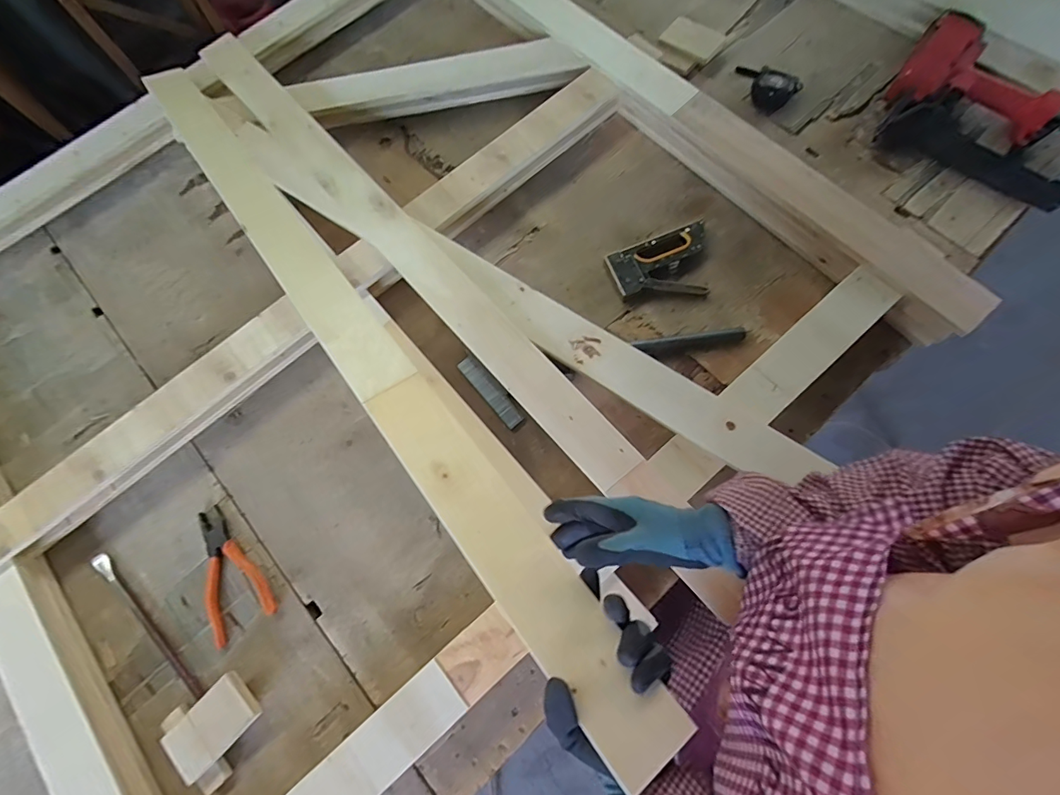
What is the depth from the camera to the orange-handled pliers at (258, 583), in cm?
67.7
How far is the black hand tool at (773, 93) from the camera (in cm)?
85.3
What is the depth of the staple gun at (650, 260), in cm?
76.4
